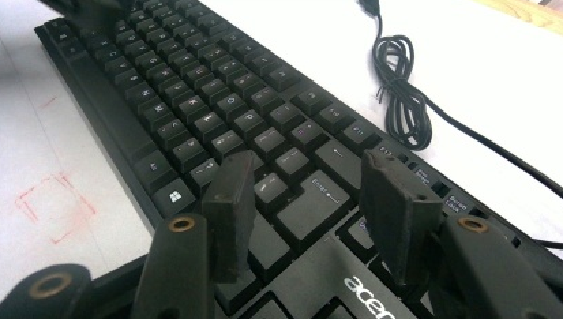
Question: Range to the surface at x=498, y=202?
Answer: 16.5 cm.

Question: Depth-wise, the surface at x=198, y=19 or the surface at x=375, y=232: which comes first?
Answer: The surface at x=375, y=232.

Question: For my depth test, please say which of the surface at x=500, y=141 and the surface at x=307, y=162 is the farther object.
Answer: The surface at x=500, y=141.

